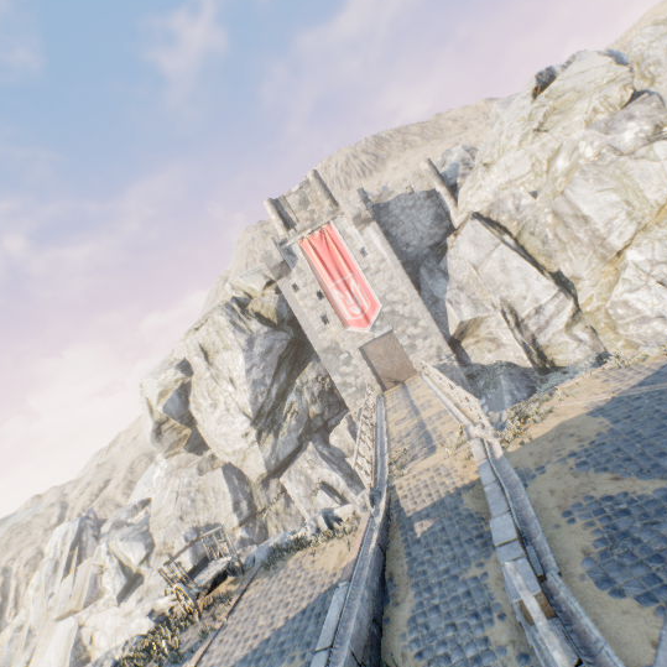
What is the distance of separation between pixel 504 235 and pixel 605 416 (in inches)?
858

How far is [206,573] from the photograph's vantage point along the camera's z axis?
11.9m

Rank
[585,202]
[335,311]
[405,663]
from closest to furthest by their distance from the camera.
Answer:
1. [405,663]
2. [585,202]
3. [335,311]

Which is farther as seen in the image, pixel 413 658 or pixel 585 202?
pixel 585 202

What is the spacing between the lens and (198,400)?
34669 millimetres

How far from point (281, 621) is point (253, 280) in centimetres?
2988

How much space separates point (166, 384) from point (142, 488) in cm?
1480

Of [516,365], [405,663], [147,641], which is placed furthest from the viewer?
[516,365]

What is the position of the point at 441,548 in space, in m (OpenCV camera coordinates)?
(2.53, 5.09, 9.33)

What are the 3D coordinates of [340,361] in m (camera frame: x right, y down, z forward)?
(0.54, 2.25, 31.10)

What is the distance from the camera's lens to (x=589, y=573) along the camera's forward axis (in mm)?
5872

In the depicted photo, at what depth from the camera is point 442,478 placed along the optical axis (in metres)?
11.8

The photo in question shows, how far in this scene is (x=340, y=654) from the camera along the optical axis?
6.95 meters

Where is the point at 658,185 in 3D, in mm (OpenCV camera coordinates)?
(16339, -7460, 20341)

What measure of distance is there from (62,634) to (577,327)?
43504 millimetres

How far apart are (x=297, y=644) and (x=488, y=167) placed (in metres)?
31.9

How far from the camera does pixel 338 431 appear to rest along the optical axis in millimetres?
32306

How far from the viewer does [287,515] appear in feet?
98.2

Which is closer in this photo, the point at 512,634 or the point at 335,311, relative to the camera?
the point at 512,634

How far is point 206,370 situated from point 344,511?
961 inches

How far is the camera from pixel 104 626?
94.9ft

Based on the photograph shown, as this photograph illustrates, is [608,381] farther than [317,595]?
Yes

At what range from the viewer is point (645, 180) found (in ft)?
68.5
